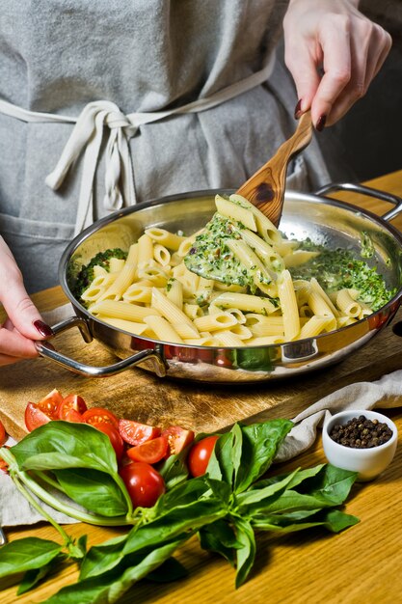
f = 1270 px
[INFO] the apron tie strap at column 92, row 148 distance to camera: 134 centimeters
[INFO] sensor-to-pan handle at column 91, row 369 distance: 99 centimeters
[INFO] more remote of the white ceramic bowl and the wooden spoon: the wooden spoon
